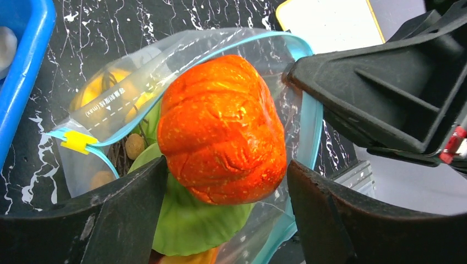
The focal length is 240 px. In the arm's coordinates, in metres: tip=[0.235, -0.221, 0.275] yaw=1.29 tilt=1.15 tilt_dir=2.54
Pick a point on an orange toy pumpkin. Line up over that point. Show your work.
Orange toy pumpkin: pixel (221, 143)
Spot straight below the gripper: (226, 164)
Offset right in the image ≈ -0.030 m
Offset up in the image ≈ 0.006 m
Image right, in the arm's axes = (cos(yaw), sin(yaw)) = (cos(1.29), sin(1.29)) = (0.277, 0.961)
Image up, in the arm's axes = (-sin(yaw), cos(yaw)) = (-0.961, 0.277)
Move = offset right × image right + offset up × image up = -0.030 × (0.277, 0.961) + 0.006 × (-0.961, 0.277) = (-0.014, -0.027) m
New position = tip + move = (0.235, -0.221) + (-0.014, -0.027) = (0.221, -0.248) m
Length of the move = √((-0.014)² + (-0.027)²) = 0.030 m
Lined up already (within 0.02 m)? 0.030 ≥ 0.02, so no
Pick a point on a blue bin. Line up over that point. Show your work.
Blue bin: pixel (30, 16)
Spot straight below the gripper: (226, 164)
Offset right in the image ≈ -0.130 m
Offset up in the image ≈ 0.150 m
Image right, in the arm's axes = (cos(yaw), sin(yaw)) = (cos(1.29), sin(1.29)) = (0.277, 0.961)
Image up, in the arm's axes = (-sin(yaw), cos(yaw)) = (-0.961, 0.277)
Move = offset right × image right + offset up × image up = -0.130 × (0.277, 0.961) + 0.150 × (-0.961, 0.277) = (-0.180, -0.083) m
New position = tip + move = (0.235, -0.221) + (-0.180, -0.083) = (0.055, -0.304) m
Length of the move = √((-0.180)² + (-0.083)²) = 0.198 m
Lined up already (within 0.02 m)? 0.198 ≥ 0.02, so no
